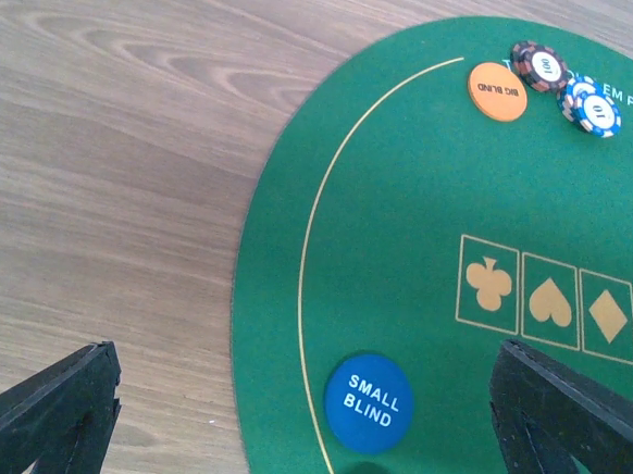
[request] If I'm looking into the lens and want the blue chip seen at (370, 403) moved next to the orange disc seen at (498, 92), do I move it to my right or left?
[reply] left
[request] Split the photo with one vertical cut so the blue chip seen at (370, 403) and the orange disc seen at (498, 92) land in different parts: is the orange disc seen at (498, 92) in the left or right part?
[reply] right
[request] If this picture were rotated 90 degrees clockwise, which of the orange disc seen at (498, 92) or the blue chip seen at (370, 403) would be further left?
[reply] the blue chip
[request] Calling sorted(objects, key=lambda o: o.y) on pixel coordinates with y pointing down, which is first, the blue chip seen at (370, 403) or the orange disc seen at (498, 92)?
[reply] the orange disc
